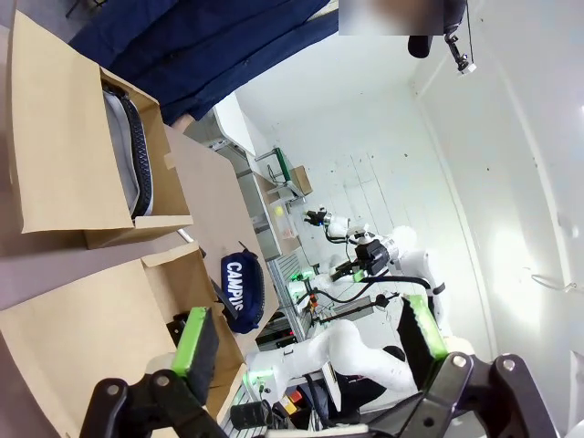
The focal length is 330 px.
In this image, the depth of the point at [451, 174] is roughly 10.2 feet.
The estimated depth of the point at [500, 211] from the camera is 7.8 feet.
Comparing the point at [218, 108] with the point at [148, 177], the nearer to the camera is the point at [148, 177].
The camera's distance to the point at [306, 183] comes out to 9.2 feet.
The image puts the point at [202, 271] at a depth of 1.8 feet.
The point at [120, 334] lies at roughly 0.9 feet from the camera.
